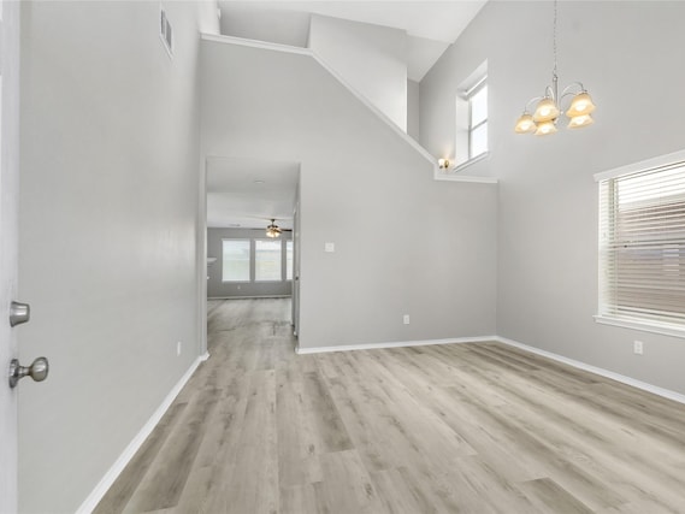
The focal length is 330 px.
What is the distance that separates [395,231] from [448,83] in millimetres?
3788

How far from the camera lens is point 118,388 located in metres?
1.85

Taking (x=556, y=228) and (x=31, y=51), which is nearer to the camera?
(x=31, y=51)

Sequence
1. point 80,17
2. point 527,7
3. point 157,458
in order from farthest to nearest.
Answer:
point 527,7, point 157,458, point 80,17

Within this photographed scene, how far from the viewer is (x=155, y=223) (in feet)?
7.89

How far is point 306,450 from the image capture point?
2.03 m

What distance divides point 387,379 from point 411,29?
612 centimetres

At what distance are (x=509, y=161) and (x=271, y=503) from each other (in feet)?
15.7

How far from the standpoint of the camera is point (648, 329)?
9.55 feet

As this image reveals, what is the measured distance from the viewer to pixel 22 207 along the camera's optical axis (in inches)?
44.9

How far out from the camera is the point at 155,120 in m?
2.43

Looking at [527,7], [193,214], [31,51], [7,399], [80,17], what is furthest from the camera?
[527,7]

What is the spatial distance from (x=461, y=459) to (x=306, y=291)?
8.68 ft

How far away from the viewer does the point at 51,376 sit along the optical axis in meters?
1.31

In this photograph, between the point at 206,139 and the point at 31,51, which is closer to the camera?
the point at 31,51

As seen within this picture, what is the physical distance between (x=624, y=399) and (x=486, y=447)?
5.33ft

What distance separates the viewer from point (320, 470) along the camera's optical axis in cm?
184

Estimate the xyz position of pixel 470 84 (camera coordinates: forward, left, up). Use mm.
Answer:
(5996, -2330, 3132)

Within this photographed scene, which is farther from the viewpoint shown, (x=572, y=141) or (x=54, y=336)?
(x=572, y=141)

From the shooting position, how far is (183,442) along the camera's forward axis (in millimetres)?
2128

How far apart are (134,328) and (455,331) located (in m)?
3.95

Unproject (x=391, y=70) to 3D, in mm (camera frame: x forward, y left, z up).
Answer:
(6111, -919, 3437)

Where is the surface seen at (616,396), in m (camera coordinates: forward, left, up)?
(2.77, -2.34, -1.19)
